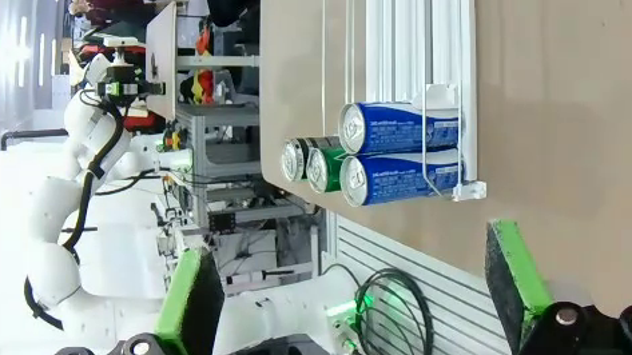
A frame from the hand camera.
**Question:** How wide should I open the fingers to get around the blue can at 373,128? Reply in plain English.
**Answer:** Somewhere near 4.9 cm.

